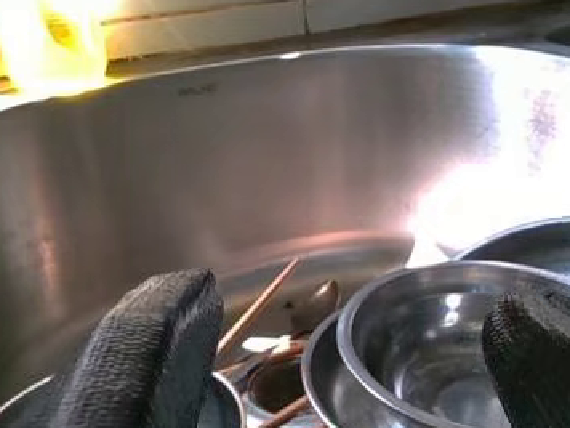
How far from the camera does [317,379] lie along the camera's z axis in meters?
0.347

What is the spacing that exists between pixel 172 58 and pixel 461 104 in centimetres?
24.6

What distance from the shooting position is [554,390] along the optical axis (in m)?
0.078

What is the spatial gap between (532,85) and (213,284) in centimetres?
43.4

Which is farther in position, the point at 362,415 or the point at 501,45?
the point at 501,45

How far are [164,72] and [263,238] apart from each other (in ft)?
0.537

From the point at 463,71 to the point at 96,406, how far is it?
0.498 m

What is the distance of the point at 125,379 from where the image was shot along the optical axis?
0.066 meters

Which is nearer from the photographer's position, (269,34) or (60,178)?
(60,178)

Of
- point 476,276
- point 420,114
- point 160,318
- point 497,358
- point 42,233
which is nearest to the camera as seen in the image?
point 160,318

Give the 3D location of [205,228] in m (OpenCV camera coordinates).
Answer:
(-0.068, 0.013, 0.564)

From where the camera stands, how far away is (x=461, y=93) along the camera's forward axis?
1.708ft

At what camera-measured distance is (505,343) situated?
9.6cm

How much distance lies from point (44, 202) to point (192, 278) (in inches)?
16.45

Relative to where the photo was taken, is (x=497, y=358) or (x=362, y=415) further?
(x=362, y=415)

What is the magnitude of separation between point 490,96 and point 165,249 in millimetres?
289

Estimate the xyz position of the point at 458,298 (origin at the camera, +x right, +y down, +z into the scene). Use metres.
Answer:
(0.108, 0.053, 0.401)

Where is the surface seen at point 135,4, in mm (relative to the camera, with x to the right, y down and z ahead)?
(-125, -176, 561)

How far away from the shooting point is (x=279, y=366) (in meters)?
0.503

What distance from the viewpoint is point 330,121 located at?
56.5 cm

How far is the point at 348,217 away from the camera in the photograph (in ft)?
1.939

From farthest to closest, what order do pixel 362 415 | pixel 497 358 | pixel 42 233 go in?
pixel 42 233 > pixel 362 415 > pixel 497 358

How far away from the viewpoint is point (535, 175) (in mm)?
485
